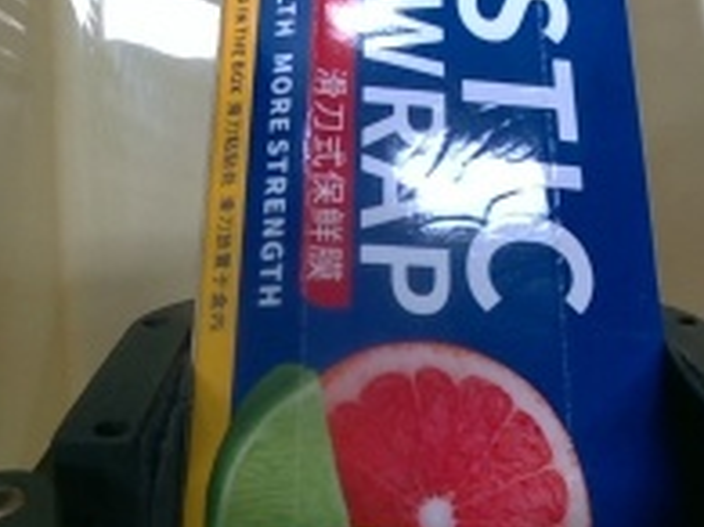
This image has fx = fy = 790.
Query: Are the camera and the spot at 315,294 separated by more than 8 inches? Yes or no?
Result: No.
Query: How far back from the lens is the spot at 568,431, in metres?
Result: It's about 0.083 metres away.
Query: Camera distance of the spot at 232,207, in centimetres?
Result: It's 9.0 centimetres away.
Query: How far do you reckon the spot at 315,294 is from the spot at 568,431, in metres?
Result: Estimated: 0.031 metres.
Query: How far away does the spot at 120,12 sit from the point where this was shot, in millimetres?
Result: Estimated at 266 millimetres.
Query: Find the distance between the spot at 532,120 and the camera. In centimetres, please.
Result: Close to 9.7 centimetres.
